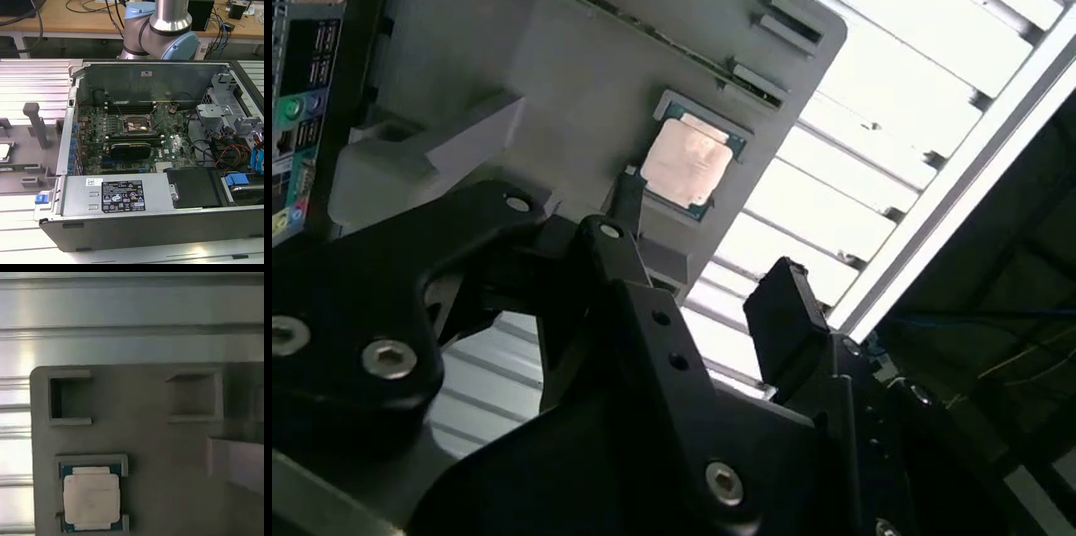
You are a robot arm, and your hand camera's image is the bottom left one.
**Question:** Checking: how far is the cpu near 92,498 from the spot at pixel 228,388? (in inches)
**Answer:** 5.5 inches

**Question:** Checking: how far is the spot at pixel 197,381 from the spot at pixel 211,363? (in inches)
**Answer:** 0.9 inches

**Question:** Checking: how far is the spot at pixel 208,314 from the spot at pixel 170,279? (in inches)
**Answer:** 1.6 inches

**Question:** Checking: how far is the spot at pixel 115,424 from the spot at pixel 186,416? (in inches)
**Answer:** 2.3 inches

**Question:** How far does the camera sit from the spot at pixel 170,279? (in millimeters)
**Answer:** 321 millimeters

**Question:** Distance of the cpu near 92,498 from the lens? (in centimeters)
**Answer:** 28.4 centimeters

